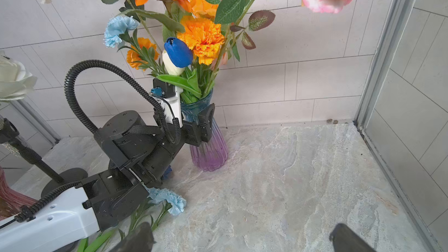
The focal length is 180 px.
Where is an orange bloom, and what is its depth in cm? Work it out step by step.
Location: (203, 37)
Endpoints: (184, 32), (220, 48)
Size in pixels = sqrt((220 - 184)^2 + (48 - 32)^2) = 39 px
Actual size ≈ 6.4 cm
Depth = focal length * actual size / size in pixels = 180 * 6.4 / 39 = 29.5 cm
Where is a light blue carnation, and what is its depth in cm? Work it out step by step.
Location: (118, 30)
Endpoints: (105, 43), (130, 16)
Size in pixels = sqrt((130 - 105)^2 + (43 - 16)^2) = 37 px
Actual size ≈ 5.5 cm
Depth = focal length * actual size / size in pixels = 180 * 5.5 / 37 = 26.8 cm
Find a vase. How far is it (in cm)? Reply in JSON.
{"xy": [210, 154], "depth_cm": 50.5}
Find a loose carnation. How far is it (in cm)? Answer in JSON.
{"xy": [169, 200], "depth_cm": 43.1}
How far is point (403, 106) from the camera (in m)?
0.45
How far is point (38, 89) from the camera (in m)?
0.64
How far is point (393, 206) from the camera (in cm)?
39.7
